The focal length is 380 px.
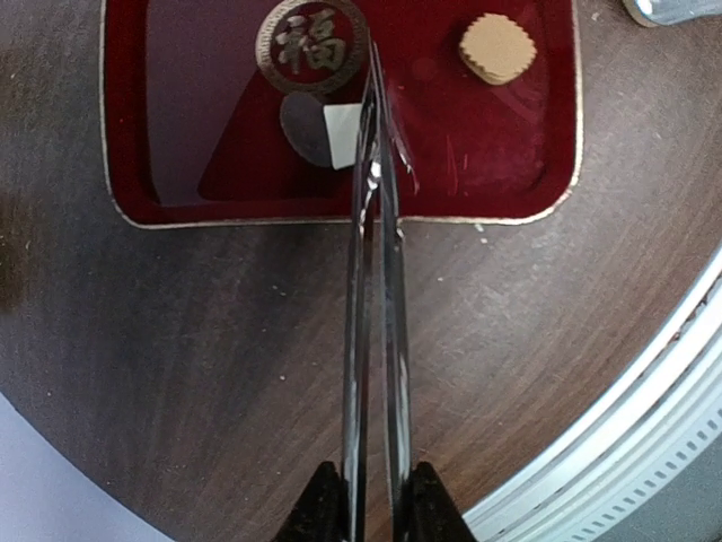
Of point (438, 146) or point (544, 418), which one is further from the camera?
point (544, 418)

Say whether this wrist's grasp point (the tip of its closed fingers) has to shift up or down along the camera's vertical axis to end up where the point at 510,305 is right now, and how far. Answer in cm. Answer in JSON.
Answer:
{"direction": "up", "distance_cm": 4.1}

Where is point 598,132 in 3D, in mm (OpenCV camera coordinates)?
(108, -71, 149)

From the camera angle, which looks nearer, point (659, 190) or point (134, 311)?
point (659, 190)

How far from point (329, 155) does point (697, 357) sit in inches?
9.87

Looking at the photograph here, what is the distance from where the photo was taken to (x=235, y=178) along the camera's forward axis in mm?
182

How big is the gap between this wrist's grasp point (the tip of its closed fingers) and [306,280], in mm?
122

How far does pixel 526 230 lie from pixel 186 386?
0.24 m

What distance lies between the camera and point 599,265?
0.559 feet

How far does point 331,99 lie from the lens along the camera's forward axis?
0.531ft

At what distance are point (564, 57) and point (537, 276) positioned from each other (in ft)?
0.35

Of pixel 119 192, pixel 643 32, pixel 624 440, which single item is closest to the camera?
pixel 643 32

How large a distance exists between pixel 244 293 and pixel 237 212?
0.05m

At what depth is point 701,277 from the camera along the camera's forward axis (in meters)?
0.16

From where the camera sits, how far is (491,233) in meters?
0.17

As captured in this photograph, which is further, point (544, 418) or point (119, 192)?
point (544, 418)

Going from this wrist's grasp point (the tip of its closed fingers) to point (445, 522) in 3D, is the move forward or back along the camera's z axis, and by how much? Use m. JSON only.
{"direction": "back", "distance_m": 0.030}

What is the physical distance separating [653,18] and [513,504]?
1.028ft

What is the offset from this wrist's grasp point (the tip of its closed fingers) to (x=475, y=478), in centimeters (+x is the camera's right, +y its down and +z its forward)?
(7.0, 8.0, 13.5)

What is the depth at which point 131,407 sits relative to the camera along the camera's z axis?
261 mm

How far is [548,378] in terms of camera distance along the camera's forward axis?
196 mm

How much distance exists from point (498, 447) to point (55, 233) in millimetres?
348

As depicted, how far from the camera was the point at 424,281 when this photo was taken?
0.19 meters

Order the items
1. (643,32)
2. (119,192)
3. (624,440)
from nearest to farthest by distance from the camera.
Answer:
(643,32) → (119,192) → (624,440)

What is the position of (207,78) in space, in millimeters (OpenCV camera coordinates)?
(-85, -106, 165)

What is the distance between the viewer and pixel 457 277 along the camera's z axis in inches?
7.25

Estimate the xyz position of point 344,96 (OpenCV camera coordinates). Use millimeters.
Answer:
(-12, -85, 161)
